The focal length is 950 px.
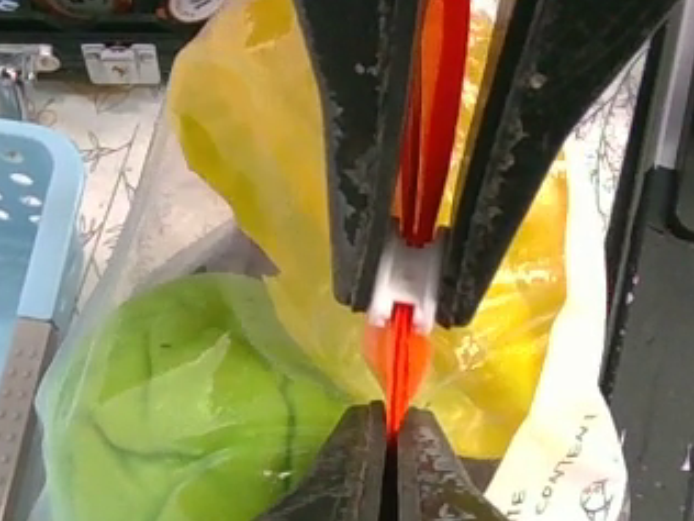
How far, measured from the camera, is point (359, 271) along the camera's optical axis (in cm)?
12.1

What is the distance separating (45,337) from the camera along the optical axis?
0.293 meters

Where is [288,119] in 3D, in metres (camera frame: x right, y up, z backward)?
(-0.009, 0.023, -0.160)

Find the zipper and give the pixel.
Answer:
[435, 60]

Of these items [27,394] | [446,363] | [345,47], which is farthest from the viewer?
[27,394]

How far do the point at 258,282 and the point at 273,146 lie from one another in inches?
0.92

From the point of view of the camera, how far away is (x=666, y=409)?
38.2cm

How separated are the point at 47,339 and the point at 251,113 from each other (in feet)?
0.522

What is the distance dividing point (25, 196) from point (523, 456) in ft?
0.809

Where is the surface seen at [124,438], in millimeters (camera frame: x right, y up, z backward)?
(-37, -30, -157)

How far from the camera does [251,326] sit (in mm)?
160

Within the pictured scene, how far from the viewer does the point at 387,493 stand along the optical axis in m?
0.114

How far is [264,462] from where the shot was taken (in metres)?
0.150

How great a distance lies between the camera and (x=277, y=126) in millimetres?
160

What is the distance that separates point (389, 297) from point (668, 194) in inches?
12.84

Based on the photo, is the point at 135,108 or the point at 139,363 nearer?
the point at 139,363

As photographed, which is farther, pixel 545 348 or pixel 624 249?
pixel 624 249

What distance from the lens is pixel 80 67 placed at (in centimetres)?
39.9
